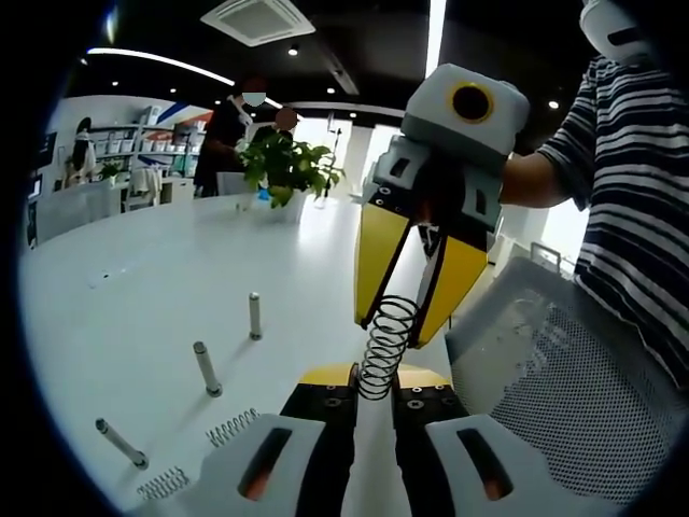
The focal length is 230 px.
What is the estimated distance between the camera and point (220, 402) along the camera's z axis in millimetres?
145

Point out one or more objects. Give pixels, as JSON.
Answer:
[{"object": "small metal spring", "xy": [385, 345]}]

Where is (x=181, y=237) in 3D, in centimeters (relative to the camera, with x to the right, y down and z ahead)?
(-47.7, -7.2, 45.2)

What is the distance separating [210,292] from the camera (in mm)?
290

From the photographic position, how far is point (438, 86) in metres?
0.105

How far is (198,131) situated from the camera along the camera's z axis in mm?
2689

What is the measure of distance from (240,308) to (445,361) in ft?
0.950

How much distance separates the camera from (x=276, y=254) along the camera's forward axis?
492 millimetres

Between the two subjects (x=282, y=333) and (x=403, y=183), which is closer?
(x=403, y=183)

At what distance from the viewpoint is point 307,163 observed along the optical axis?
0.658 meters

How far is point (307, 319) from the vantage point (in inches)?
11.84

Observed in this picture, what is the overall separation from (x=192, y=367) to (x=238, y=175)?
134.6 cm

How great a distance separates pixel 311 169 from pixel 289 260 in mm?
347

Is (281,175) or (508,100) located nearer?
(508,100)

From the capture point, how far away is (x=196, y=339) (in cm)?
19.9

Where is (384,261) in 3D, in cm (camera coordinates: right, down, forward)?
(0.8, -0.1, 8.7)

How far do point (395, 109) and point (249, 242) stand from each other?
162.24 inches

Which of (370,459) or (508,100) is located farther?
(370,459)
